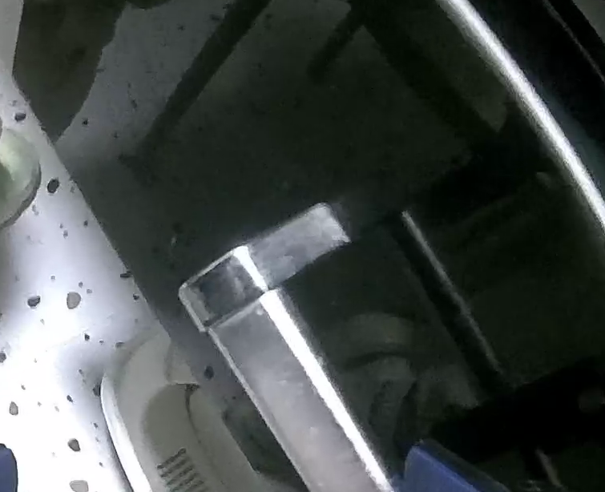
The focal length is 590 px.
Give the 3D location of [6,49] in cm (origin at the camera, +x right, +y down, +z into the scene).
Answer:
(-39.9, -28.7, 73.2)

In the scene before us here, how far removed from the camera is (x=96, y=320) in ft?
2.161

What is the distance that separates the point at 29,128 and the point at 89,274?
0.214m

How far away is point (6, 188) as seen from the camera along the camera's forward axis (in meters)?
0.595

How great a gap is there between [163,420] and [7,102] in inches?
19.05

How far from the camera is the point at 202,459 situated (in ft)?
1.700

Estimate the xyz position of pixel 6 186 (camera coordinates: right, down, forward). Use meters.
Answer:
(-0.318, -0.072, 0.595)

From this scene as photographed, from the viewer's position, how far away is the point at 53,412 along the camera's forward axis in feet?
1.950

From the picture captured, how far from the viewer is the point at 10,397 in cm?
56.9

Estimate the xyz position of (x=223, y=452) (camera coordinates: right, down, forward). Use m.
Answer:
(-0.065, 0.174, 0.482)

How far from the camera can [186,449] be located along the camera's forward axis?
51.2cm

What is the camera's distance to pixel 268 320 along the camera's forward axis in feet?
0.493

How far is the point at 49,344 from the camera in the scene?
2.025 feet

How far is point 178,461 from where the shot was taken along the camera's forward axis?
0.510 meters
